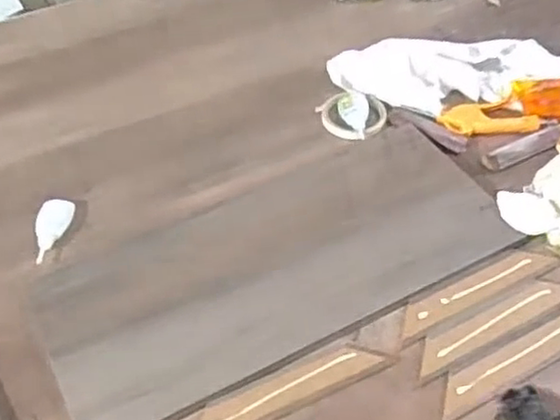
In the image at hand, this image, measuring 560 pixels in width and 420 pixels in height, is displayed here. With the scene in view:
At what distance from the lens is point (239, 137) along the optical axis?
2.919ft

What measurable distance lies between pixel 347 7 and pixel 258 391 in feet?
2.306

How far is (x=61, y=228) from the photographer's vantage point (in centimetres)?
79.4

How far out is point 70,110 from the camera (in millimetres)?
917

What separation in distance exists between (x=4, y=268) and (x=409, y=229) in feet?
1.561

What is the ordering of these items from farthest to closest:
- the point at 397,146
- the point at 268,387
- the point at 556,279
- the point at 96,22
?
1. the point at 96,22
2. the point at 397,146
3. the point at 556,279
4. the point at 268,387

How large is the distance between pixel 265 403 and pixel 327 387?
0.215ft

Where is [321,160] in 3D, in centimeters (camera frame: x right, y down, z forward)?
(5.1, -6.1, 81.0)

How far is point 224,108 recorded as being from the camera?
0.925m

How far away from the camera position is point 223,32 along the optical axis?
1006 millimetres

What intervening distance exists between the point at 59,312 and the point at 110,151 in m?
0.274

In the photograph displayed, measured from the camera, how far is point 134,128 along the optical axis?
898mm

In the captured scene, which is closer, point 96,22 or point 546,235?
point 546,235

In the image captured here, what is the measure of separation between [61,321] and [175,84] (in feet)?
1.330

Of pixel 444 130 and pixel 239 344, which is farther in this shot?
pixel 444 130

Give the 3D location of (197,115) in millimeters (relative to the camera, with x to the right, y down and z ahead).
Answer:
(-115, -131, 913)

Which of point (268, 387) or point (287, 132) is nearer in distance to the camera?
point (268, 387)

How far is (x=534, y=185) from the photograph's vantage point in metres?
0.808

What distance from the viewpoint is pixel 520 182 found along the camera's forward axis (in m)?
0.862

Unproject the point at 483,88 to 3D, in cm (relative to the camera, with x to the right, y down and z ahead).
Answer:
(28.9, -17.1, 93.7)

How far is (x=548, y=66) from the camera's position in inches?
37.79

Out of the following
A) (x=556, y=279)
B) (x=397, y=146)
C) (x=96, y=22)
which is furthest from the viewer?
(x=96, y=22)

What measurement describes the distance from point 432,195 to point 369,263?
12.4cm
